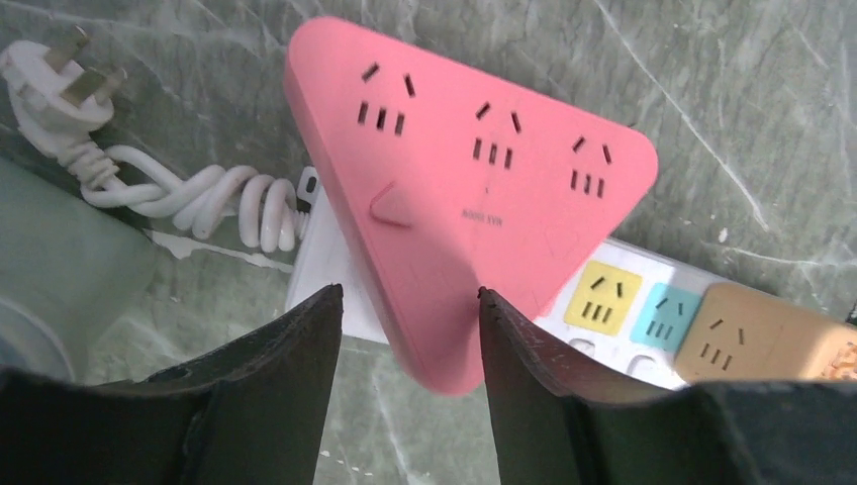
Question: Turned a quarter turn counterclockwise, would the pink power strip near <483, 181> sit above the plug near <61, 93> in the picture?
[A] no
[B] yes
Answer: [B]

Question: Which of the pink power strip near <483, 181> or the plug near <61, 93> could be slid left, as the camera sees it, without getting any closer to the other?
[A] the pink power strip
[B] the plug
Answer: [B]

